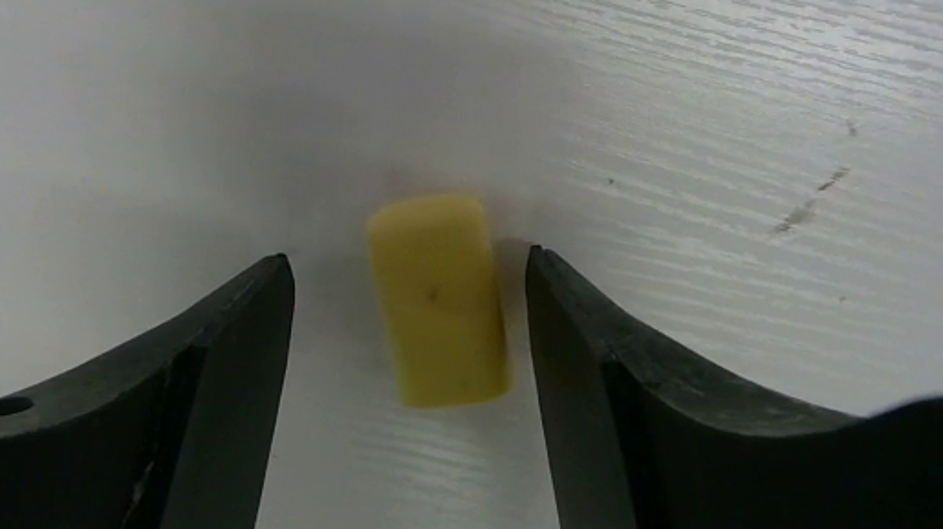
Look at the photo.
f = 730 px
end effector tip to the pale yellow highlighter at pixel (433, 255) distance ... 1 cm
